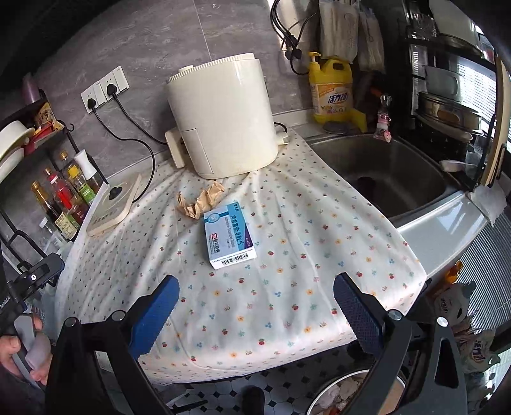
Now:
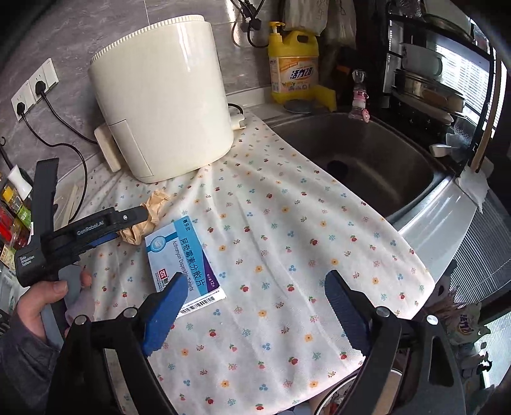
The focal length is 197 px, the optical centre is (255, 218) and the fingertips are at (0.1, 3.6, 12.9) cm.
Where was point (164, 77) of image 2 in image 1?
[225, 101]
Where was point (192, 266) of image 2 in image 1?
[237, 233]
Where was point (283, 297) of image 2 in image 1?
[296, 261]
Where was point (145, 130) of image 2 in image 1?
[209, 138]
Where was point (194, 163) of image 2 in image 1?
[246, 167]
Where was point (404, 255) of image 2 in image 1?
[397, 245]
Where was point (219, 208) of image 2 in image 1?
[261, 201]
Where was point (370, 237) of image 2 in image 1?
[370, 228]
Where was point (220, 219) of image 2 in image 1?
[261, 207]
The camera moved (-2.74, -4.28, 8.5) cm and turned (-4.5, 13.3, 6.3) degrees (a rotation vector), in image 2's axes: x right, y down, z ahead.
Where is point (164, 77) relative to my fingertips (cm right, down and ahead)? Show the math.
Match in image 1: (225, 101)
Lens distortion: too large to triangulate
Depth ≈ 18.4 cm
Right of the camera ≈ -11.6 cm
Down from the camera ≈ -18.1 cm
Offset = (right, down, depth) - fingertips = (-11.6, -18.1, 18.4) - (0.1, 3.6, 12.9) = (-11.7, -21.7, 5.5) cm
Between the fingers? no
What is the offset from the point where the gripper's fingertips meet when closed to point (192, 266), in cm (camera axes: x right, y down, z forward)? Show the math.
Match in image 1: (237, 233)
Lens distortion: too large to triangulate
Depth ≈ 18.6 cm
Right of the camera ≈ -6.2 cm
Down from the camera ≈ 4.8 cm
Offset = (right, down, depth) - fingertips = (-6.2, 4.8, 18.6) - (0.1, 3.6, 12.9) = (-6.3, 1.2, 5.7) cm
Between the fingers? no
